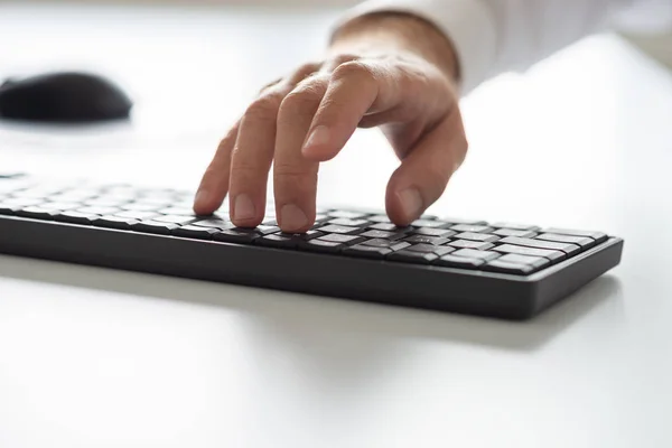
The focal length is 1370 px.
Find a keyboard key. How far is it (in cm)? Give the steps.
Position in the image: (543, 244)
Edges: (502, 240), (580, 250)
Apparent size = sqrt((580 - 502)**2 + (250 - 240)**2) = 79 px
Actual size ~ 3.0 cm
Depth = focal length * actual size / apparent size = 1370 * 3.0 / 79 = 52.0 cm
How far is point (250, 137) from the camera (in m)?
0.59
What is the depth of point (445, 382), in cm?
43.2
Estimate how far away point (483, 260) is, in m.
0.49
